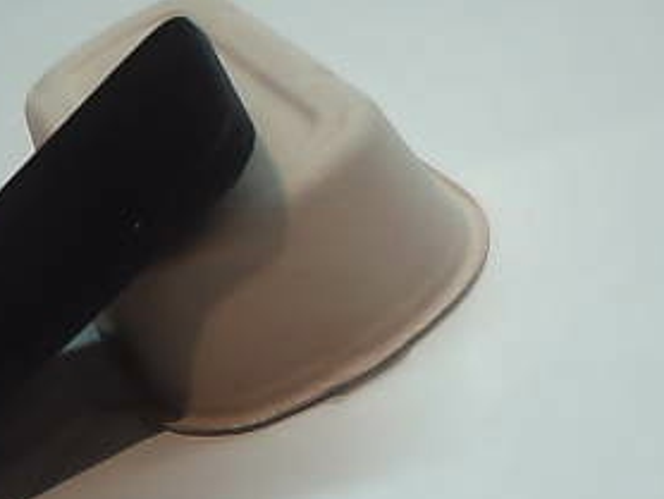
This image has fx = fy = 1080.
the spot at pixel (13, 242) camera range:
29.0 centimetres
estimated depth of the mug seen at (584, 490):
mug not visible
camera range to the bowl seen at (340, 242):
28.3 centimetres
